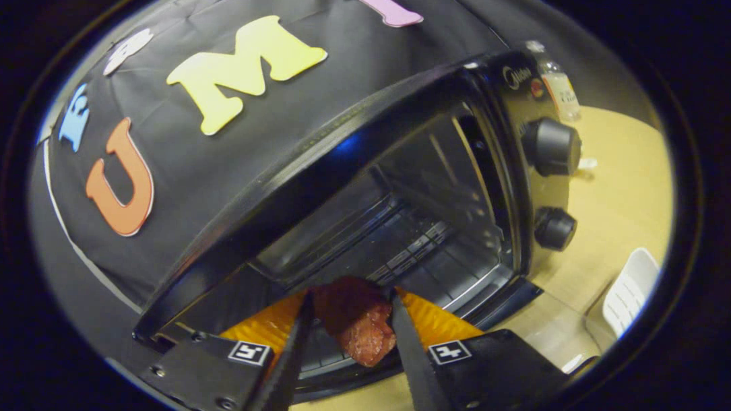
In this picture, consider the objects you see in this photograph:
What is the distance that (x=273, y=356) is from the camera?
0.059 meters

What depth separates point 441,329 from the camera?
83 millimetres

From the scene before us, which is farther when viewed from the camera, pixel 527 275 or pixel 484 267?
pixel 484 267

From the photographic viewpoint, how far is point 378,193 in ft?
1.024

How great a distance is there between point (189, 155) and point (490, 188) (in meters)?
0.536

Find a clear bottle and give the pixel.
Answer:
(560, 89)

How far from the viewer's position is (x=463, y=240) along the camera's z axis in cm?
19.1

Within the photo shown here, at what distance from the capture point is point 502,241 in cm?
12.6

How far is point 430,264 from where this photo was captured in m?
0.198

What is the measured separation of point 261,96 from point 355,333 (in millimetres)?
507

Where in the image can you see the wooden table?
(617, 196)

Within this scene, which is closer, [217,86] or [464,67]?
[464,67]

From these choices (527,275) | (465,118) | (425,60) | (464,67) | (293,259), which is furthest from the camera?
(425,60)

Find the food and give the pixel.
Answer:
(358, 327)

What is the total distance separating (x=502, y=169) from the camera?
0.291 feet

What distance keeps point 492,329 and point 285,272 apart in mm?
284

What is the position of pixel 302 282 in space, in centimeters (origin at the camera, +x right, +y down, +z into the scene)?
(-8.5, 12.2, 27.3)

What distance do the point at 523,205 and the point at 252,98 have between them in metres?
0.512

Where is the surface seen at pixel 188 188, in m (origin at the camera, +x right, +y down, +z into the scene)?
(-0.395, -0.046, 0.362)

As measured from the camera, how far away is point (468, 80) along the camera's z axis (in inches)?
2.51

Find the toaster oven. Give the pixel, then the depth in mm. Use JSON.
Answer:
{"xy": [347, 164], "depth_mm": 61}

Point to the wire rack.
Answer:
[388, 244]
